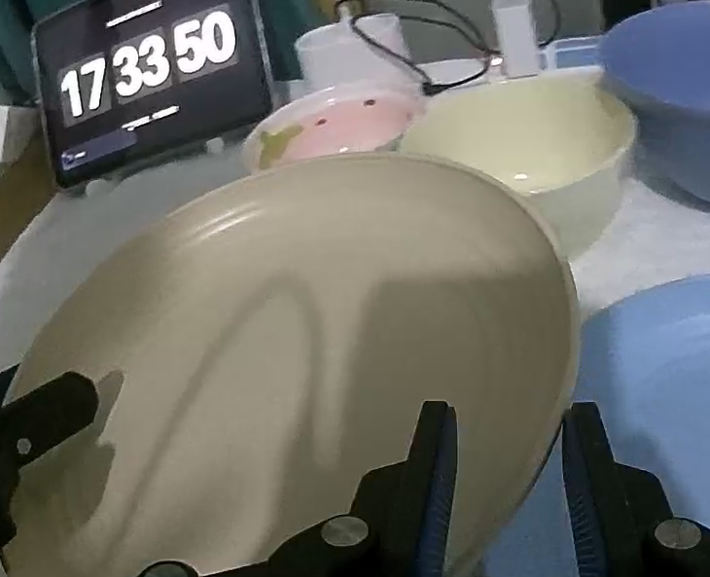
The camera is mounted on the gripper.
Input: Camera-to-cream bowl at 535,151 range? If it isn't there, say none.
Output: 32.8 cm.
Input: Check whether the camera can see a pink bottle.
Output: Nope.
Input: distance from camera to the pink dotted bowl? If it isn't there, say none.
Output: 41.6 cm.
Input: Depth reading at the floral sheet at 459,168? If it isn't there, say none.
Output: none
